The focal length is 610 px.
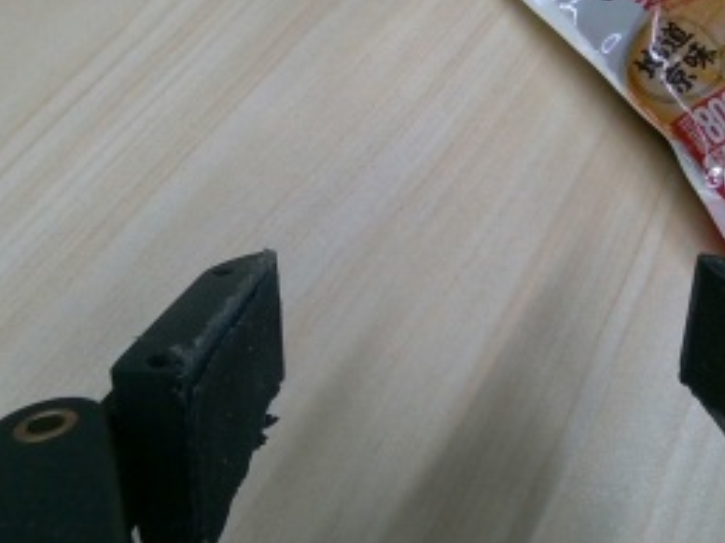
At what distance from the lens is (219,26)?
0.167 meters

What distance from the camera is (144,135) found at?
0.501 feet

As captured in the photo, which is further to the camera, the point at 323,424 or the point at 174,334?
the point at 323,424

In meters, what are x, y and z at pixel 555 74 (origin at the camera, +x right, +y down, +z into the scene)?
(0.054, -0.056, 0.164)

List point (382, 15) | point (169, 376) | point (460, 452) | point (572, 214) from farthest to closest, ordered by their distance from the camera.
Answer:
point (382, 15) → point (572, 214) → point (460, 452) → point (169, 376)

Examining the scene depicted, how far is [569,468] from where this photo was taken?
12.3 cm

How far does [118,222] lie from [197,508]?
0.289 feet

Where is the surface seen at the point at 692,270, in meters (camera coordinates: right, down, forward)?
(0.081, 0.000, 0.141)

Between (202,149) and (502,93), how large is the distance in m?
0.079

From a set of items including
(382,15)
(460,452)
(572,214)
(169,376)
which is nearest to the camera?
(169,376)

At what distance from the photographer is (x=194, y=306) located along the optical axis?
83 mm

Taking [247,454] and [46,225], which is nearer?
[247,454]

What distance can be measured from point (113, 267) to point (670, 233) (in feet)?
0.432

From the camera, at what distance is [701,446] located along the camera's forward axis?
0.124 meters

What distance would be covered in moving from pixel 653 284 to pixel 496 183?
0.149ft

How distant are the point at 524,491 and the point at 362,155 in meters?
0.086

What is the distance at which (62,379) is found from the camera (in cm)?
12.9

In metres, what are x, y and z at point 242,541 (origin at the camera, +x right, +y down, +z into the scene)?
(-0.022, 0.050, 0.118)

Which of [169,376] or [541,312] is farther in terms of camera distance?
[541,312]

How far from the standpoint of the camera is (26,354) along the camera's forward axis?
0.131m

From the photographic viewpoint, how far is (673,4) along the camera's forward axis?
15.1cm

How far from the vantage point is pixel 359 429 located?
0.413ft
